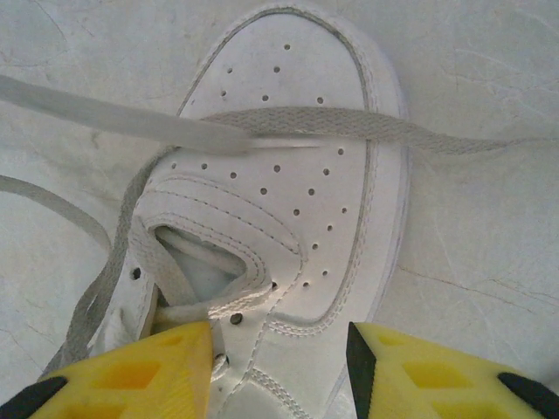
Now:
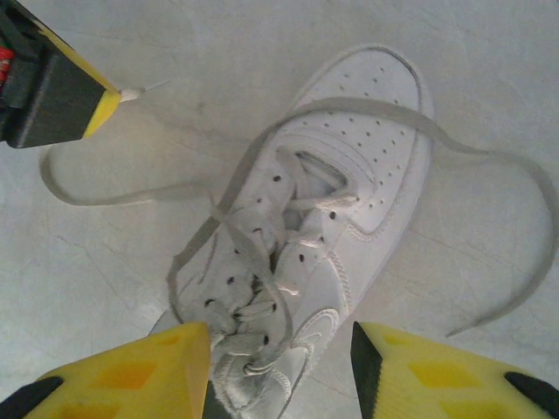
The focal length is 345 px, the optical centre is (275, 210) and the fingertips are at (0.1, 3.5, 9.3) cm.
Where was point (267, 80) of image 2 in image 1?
[168, 85]
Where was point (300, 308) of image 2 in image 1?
out of view
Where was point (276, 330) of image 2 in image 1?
out of view
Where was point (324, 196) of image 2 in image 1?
[211, 299]
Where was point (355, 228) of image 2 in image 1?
[286, 323]
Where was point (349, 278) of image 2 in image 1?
[297, 394]
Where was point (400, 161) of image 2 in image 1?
[346, 201]
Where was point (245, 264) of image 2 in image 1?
out of view
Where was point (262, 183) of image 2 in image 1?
[117, 282]
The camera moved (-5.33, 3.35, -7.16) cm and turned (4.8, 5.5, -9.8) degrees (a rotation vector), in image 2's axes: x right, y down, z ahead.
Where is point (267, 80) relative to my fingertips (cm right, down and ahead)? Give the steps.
Match in image 1: (168, 85)
Lens distortion: small
With the camera's turn undone = (168, 85) rotated by (-4.8, -5.5, 9.8) degrees = (155, 94)
Disparity in x = 155 - 267 = -112 px
Pixels from centre = 155 - 275 = -120 px
Depth = (focal length · move right - pixels from centre · move ahead) / disparity = (345 · (-5.33) - (-120) · (-7.16)) / (-112) = (-1838.85 - 859.2) / (-112) = -2698.05 / (-112) = 24.1 cm
Right of the camera = (x - centre x) · depth / focal length = (267 - 275) · 24.1 / 345 = -0.6 cm
Down from the camera = (y - centre y) · depth / focal length = (80 - 210) · 24.1 / 345 = -9.1 cm
From the fingertips = (right, down, depth) - fingertips = (-0.6, -9.1, 24.1) - (0.1, 3.5, 9.3) = (-0.7, -12.6, 14.8) cm
Between the fingers? no
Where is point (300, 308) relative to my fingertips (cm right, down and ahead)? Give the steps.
Match in image 1: out of view, so can't triangulate
Depth by eye ≈ 15.9 cm
Right of the camera = (x - centre x) · depth / focal length = (300 - 275) · 15.9 / 345 = 1.2 cm
Down from the camera = (y - centre y) · depth / focal length = (308 - 210) · 15.9 / 345 = 4.5 cm
From the fingertips = (right, down, depth) - fingertips = (1.2, 4.5, 15.9) - (0.1, 3.5, 9.3) = (1.1, 1.0, 6.6) cm
Between the fingers? no
